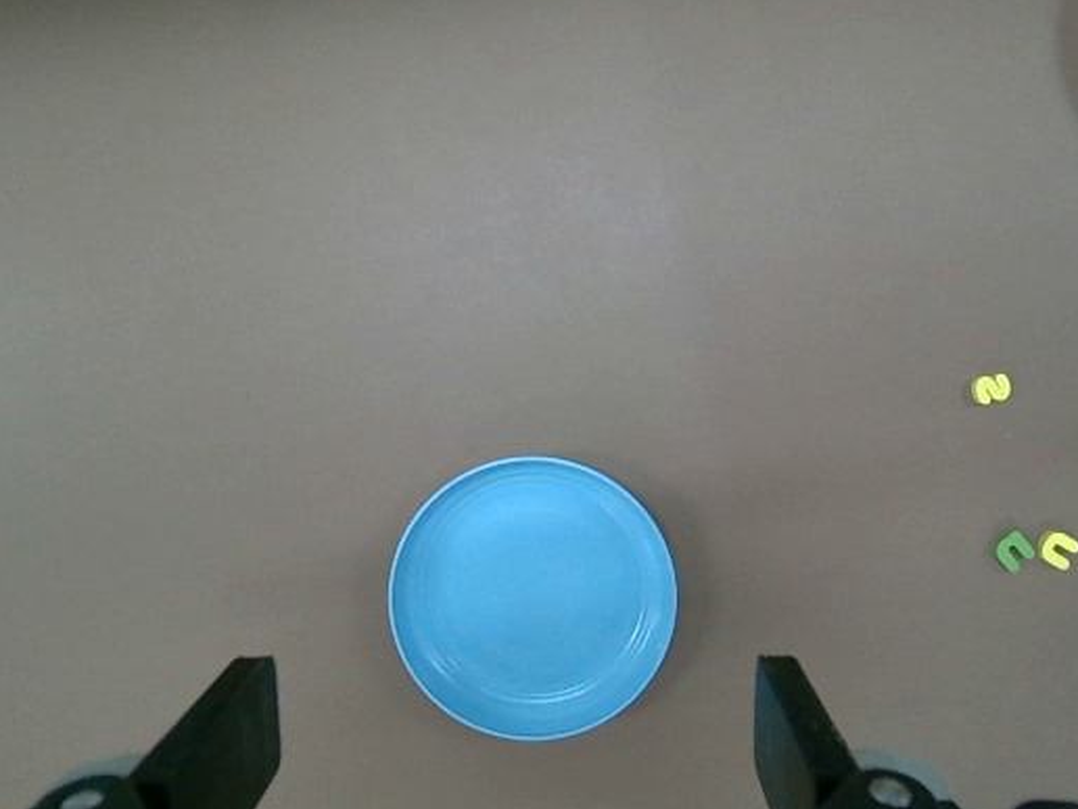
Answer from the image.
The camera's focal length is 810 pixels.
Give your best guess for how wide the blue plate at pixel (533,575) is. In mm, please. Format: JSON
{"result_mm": 198}
